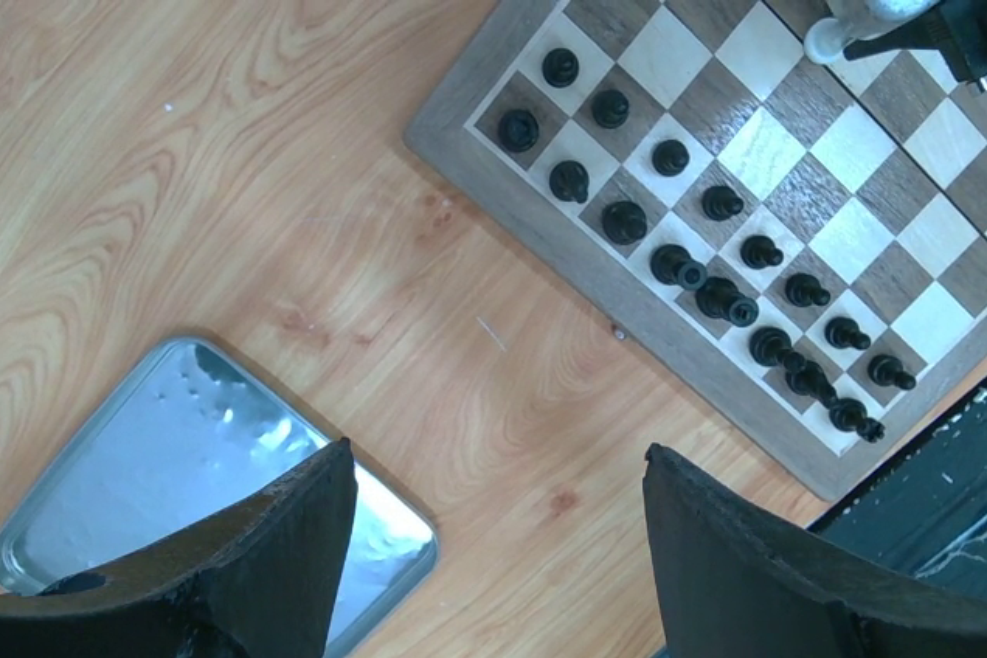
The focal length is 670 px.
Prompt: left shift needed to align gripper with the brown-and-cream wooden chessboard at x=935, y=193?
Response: No.

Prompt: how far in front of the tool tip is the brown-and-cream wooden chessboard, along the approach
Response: Around 18.3cm.

